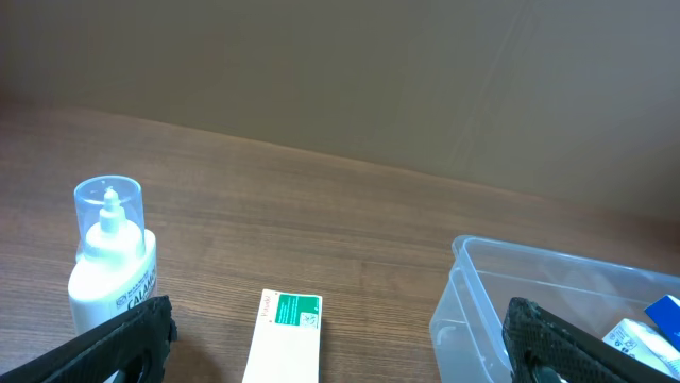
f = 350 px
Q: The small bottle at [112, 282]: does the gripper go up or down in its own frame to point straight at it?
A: down
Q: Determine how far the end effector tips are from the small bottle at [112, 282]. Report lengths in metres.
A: 0.15 metres
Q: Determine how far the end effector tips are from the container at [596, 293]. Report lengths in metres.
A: 0.33 metres
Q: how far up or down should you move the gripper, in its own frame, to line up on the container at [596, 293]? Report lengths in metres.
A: down: 0.15 metres
